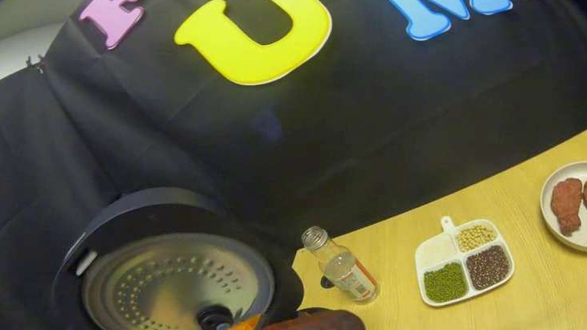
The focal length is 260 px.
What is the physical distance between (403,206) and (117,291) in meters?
0.63

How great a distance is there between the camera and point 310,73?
1.740 ft

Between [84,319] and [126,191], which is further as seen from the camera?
[126,191]

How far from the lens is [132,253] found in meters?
0.15

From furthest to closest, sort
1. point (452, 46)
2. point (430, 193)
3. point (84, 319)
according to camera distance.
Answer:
point (430, 193) > point (452, 46) > point (84, 319)

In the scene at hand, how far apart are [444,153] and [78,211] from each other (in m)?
1.05

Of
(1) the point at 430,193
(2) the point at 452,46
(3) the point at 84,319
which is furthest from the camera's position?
(1) the point at 430,193

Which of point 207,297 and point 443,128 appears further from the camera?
point 443,128

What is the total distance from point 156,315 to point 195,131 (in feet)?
1.70

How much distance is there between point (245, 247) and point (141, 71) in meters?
0.67

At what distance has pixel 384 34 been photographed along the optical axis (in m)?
0.47

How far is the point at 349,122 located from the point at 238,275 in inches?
17.68

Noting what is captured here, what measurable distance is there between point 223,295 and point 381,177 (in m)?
0.49

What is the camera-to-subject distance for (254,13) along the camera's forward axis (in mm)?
493

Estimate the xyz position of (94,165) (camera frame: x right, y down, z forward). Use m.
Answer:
(-0.598, -0.028, 0.616)

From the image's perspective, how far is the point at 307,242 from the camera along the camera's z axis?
0.37 m

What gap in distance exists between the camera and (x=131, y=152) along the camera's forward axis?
0.62 metres

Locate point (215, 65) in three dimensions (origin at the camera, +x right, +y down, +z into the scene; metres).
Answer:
(-0.175, -0.271, 0.546)

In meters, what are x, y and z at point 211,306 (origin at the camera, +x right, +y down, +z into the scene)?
(-0.082, 0.157, 0.211)

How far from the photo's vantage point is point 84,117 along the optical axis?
0.60 m

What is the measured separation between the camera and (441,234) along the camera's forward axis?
0.42m

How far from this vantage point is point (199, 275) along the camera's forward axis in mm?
198

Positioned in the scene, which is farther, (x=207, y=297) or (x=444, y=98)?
(x=444, y=98)
